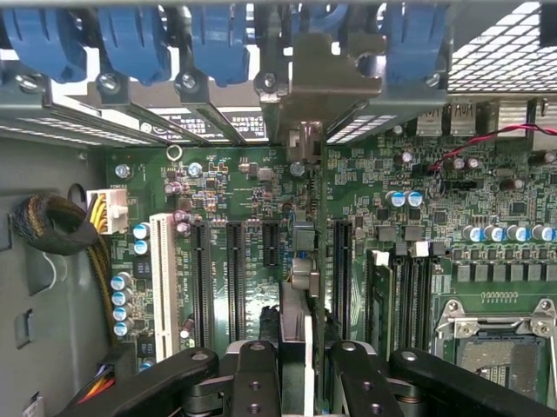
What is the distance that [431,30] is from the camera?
0.230 feet

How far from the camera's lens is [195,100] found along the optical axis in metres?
0.088

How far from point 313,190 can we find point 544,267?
0.469 feet

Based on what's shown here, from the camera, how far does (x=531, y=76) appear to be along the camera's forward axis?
132 millimetres

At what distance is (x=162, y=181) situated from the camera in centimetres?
19.6

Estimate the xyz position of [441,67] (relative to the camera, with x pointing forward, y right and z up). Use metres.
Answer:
(0.085, 0.041, 0.036)

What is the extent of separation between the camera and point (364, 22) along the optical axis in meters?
0.075

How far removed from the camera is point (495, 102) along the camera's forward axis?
0.165 m

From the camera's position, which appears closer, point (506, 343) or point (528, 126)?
point (528, 126)

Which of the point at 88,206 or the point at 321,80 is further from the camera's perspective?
the point at 88,206

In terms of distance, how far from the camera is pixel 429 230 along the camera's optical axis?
0.651 ft

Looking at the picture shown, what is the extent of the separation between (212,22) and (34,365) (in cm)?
16.2

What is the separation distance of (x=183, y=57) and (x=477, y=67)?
103mm

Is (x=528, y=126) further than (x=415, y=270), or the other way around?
(x=415, y=270)

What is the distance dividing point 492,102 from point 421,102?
10.9cm

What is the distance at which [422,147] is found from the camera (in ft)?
0.635

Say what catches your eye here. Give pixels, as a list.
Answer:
- gpu [301,247]

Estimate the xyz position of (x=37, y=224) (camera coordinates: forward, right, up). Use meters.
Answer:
(0.136, -0.096, -0.005)
